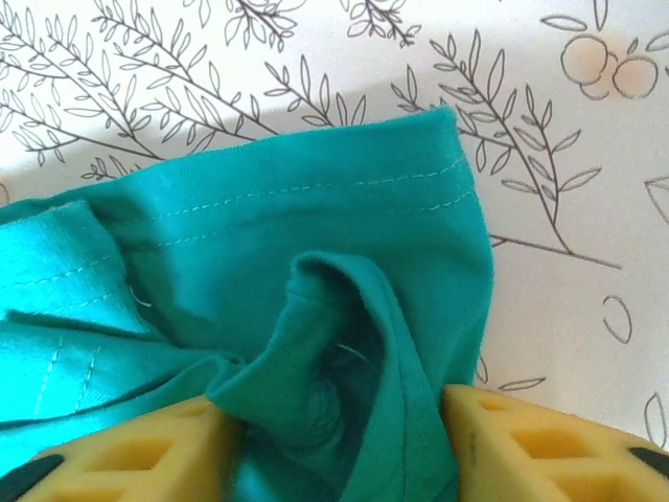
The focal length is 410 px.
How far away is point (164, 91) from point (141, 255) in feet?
0.126

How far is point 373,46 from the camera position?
0.086m

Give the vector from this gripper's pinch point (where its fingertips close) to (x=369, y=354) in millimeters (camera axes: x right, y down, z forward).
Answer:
(5, -14, -8)

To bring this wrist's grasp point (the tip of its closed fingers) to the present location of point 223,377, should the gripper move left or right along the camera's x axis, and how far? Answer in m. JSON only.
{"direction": "left", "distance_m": 0.025}

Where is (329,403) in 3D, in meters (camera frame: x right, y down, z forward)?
(-0.002, 0.031, 0.084)

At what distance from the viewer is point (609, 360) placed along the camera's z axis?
88 millimetres

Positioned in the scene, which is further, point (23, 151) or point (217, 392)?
point (23, 151)

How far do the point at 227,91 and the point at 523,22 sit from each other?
6.4 centimetres

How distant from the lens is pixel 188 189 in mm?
89

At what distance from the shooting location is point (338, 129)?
8.5 cm

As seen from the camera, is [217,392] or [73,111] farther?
[73,111]

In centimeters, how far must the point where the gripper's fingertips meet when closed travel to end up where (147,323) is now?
4.9

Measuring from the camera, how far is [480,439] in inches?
2.76

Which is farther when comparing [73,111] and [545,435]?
[73,111]

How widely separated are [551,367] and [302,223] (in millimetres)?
63

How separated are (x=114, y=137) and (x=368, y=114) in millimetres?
60

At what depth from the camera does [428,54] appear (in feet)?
0.279

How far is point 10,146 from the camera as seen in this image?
100 mm

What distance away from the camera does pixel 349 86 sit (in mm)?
88

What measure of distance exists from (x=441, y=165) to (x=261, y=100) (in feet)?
0.138

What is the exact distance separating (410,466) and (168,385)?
0.054 meters

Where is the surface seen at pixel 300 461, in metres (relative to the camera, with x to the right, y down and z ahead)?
(-0.008, 0.044, 0.085)

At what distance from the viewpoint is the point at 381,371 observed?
0.084 meters

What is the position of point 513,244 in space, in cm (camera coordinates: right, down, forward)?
(3.8, -0.1, 8.7)
